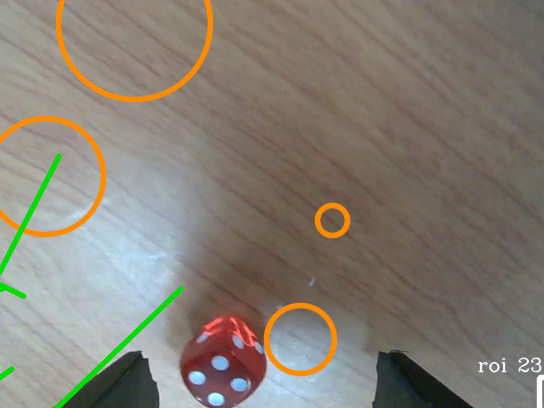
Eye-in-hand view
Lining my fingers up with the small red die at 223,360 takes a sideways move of 0.9cm to the left.
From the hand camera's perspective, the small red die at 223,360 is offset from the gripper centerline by 0.6cm up.
